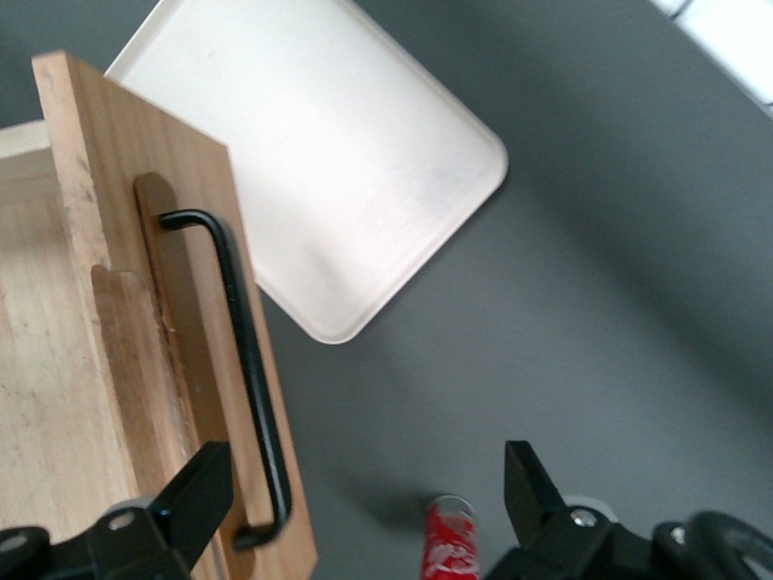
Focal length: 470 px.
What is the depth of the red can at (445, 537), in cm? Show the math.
Real span ≈ 4.8 cm
Opposite edges: (425, 537), (476, 537)
Apparent span = 476 - 425 = 51 px
Depth = focal length · real span / apparent span = 470 · 4.8 / 51 = 44.2 cm
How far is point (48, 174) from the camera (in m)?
0.241
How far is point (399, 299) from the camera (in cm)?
47.9
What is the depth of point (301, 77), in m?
0.470
